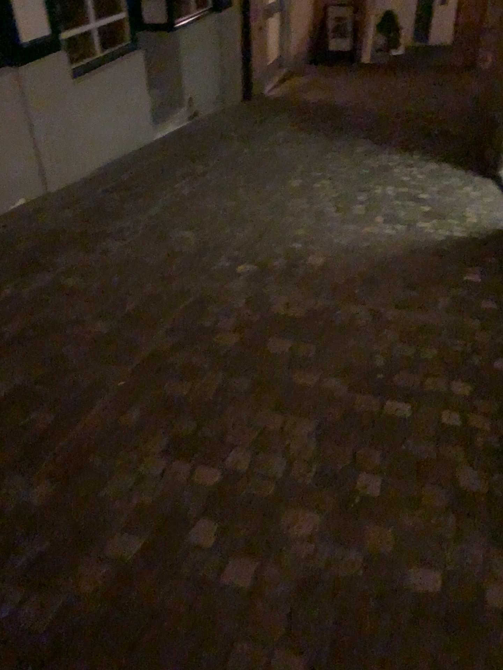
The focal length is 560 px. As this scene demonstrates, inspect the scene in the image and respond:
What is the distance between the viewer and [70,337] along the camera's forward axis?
2289mm

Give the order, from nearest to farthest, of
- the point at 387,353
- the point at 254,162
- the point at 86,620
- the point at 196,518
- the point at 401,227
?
the point at 86,620, the point at 196,518, the point at 387,353, the point at 401,227, the point at 254,162

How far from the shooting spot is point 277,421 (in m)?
1.88

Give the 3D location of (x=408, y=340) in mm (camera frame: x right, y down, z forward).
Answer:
(673, 53, 2365)

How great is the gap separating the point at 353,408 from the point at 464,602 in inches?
29.7

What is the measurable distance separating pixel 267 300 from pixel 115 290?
2.40ft

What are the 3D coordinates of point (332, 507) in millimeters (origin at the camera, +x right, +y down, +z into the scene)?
(230, 504, 1557)

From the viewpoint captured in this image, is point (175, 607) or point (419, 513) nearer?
point (175, 607)

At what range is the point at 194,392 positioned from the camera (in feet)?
6.59

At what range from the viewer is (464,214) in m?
3.83

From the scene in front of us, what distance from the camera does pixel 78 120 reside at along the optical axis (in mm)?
3969

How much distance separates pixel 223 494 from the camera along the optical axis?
159 centimetres

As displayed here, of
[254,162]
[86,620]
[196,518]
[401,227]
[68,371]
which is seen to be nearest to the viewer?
[86,620]

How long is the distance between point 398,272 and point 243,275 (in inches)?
32.5

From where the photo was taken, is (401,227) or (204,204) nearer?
(401,227)

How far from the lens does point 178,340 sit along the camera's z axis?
2.32m

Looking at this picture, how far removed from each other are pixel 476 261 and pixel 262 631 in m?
2.47

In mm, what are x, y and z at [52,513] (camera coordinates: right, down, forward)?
(-547, 512, 1537)

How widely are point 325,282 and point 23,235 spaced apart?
1.75 metres

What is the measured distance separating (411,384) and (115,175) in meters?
3.07

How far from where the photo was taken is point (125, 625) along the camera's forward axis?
1.27 meters

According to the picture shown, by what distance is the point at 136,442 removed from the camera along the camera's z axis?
178 centimetres

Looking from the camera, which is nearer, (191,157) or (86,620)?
(86,620)
